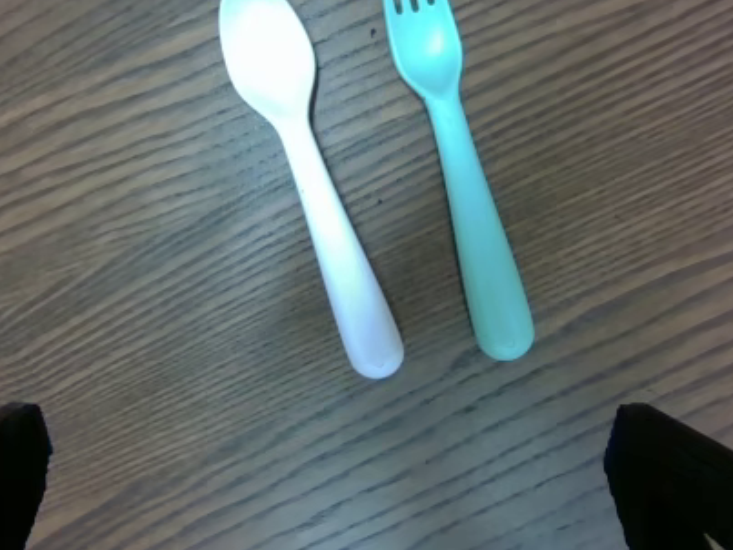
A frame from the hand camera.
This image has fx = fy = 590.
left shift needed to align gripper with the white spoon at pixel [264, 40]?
yes
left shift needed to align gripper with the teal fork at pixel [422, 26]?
no
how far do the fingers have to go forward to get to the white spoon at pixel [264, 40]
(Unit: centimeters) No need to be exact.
~15 cm
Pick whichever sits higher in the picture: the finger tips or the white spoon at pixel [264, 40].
the white spoon at pixel [264, 40]
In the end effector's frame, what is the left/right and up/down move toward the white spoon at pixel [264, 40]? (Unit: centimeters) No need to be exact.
left by 2 cm / up by 4 cm
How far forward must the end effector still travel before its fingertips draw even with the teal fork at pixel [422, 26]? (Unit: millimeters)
~155 mm
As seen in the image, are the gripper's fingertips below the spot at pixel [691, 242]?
yes
